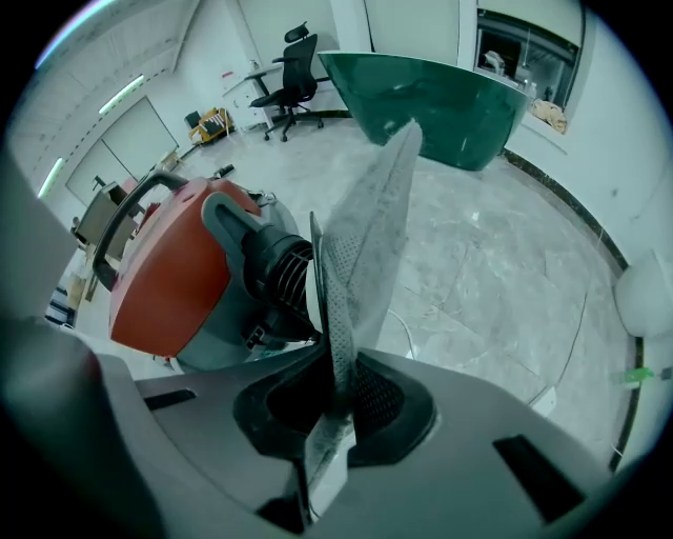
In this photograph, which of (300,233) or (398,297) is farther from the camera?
(300,233)

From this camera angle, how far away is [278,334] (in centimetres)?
14.7

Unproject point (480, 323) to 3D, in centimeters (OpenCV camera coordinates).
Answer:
(43.5, 16.2, 37.5)

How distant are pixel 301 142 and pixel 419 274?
4.613ft

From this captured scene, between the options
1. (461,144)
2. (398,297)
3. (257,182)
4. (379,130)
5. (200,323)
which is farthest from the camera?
(257,182)

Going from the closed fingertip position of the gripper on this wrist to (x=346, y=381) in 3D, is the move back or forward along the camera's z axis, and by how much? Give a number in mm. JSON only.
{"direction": "back", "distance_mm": 23}

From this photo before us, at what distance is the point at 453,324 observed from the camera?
0.393 m

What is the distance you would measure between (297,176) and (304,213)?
360mm

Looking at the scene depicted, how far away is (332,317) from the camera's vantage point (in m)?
0.087

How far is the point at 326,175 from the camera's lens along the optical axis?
0.810m

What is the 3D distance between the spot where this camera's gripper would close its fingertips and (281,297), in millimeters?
48

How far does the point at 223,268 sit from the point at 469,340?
57.7 centimetres

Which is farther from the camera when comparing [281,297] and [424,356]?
[424,356]

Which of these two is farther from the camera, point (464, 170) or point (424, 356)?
point (464, 170)

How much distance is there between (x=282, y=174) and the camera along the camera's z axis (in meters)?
0.911

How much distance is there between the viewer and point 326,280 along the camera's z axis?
9.1 centimetres

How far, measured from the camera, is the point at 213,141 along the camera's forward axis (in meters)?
2.389

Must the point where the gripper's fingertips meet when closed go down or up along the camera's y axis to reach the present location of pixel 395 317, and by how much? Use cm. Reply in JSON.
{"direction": "down", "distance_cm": 8.3}

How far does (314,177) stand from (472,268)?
86.9cm

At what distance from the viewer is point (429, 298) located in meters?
0.443

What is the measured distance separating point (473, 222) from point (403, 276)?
0.420 metres

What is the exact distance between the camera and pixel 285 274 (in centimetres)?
10.6

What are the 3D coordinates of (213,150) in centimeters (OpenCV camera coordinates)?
(-217.8, -213.8, 199.8)

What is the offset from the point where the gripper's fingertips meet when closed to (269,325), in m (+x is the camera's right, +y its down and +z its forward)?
(-0.058, 0.000, 0.037)

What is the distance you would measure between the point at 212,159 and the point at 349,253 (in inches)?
110.72

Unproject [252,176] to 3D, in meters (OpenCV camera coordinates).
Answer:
(-0.617, -0.693, 0.995)

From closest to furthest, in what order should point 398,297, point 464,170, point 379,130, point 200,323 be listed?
point 200,323 < point 398,297 < point 464,170 < point 379,130
